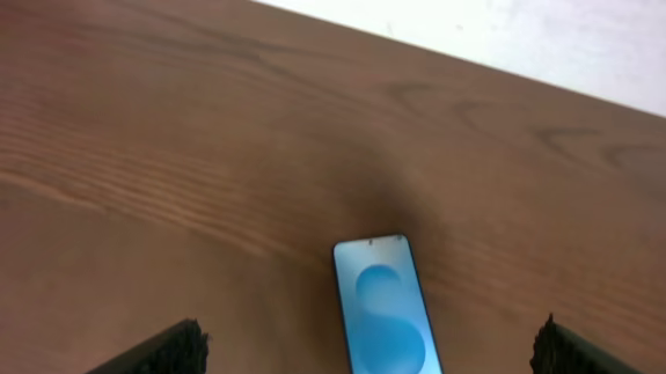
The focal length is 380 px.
For the fingertips to be even with the phone @ (395, 363), the arm must advance 5.9in.
Measured sideways from the fingers, the position of the phone @ (395, 363) is 0.7in right.
For the arm to point straight at the phone @ (395, 363), its up/down shift in the gripper's own frame is 6.9in down.
